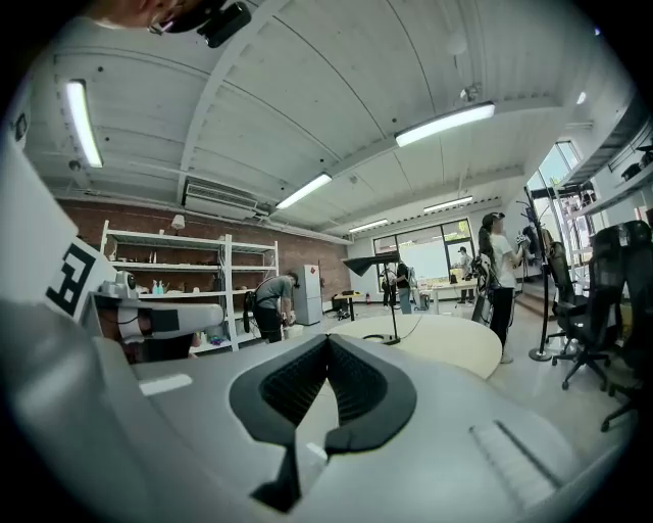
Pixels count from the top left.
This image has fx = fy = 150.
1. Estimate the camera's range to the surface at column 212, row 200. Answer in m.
roughly 2.077 m
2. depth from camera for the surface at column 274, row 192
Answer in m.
roughly 2.562 m
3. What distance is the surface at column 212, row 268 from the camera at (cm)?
roughly 197.1 cm
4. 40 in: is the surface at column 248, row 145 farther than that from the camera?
yes
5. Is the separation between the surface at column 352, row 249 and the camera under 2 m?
no
